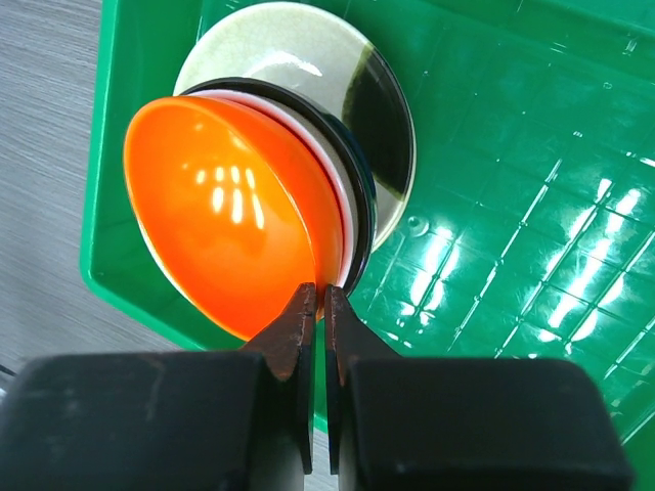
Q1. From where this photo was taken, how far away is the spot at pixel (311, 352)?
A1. 8.6 centimetres or so.

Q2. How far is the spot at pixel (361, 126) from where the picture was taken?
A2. The camera is 21.8 centimetres from the spot at pixel (361, 126).

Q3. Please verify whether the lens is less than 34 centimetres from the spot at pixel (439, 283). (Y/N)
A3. Y

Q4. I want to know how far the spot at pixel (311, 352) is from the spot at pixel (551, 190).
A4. It comes to 18.1 centimetres.

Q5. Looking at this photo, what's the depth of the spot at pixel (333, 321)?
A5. The spot at pixel (333, 321) sits about 10.3 centimetres away.

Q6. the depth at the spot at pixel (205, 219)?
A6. Somewhere near 18.1 centimetres.

